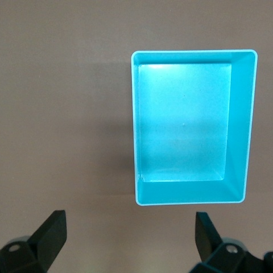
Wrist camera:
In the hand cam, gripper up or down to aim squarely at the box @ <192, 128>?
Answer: up
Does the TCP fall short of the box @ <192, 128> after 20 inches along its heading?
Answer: No.
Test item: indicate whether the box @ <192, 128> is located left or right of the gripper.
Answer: right
